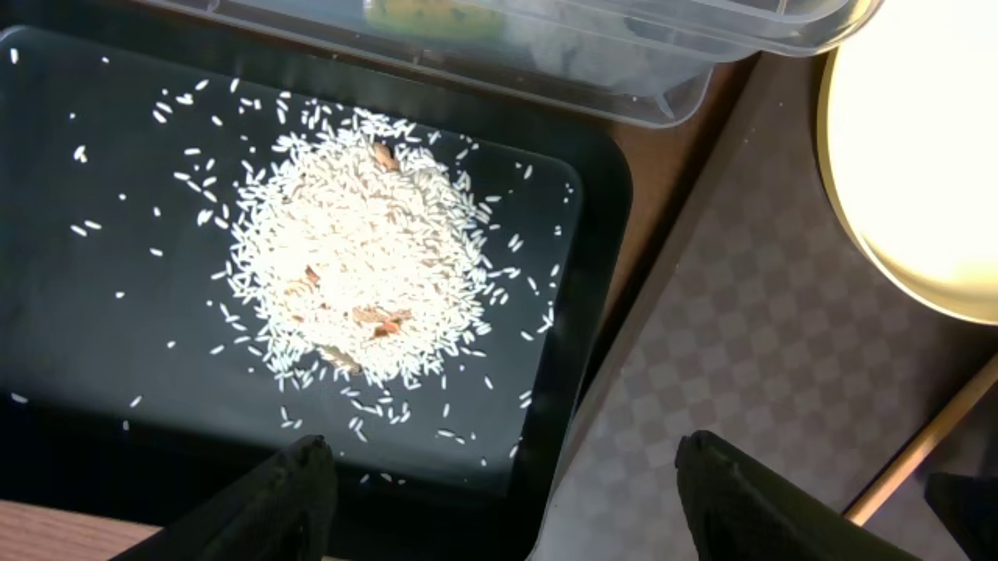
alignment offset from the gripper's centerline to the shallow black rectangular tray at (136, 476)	left: 160mm, down: 100mm
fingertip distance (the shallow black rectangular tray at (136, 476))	208mm
